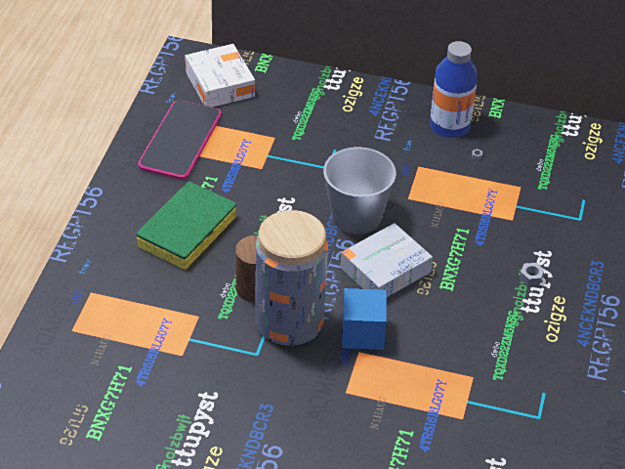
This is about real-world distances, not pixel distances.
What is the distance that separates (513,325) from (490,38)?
2.155 feet

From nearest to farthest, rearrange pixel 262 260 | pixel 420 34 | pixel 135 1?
pixel 262 260 → pixel 420 34 → pixel 135 1

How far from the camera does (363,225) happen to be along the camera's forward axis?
1956 mm

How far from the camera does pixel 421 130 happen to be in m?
2.112

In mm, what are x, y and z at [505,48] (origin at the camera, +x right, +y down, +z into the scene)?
(293, -283, 2392)

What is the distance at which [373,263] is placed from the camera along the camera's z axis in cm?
189.7

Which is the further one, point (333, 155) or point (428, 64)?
point (428, 64)

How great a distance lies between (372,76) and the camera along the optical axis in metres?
2.188

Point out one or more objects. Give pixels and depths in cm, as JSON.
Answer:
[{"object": "sponge", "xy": [187, 225], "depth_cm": 193.8}]

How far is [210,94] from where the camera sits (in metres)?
2.114

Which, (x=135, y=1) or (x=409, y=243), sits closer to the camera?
(x=409, y=243)

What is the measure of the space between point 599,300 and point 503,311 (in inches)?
4.71

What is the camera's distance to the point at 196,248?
1.920 metres

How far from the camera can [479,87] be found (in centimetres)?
245.8

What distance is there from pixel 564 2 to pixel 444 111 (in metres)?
0.352

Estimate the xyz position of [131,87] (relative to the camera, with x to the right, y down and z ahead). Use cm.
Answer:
(-36.0, -29.2, 313.1)

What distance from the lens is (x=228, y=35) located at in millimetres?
2517

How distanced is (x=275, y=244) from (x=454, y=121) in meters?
0.441
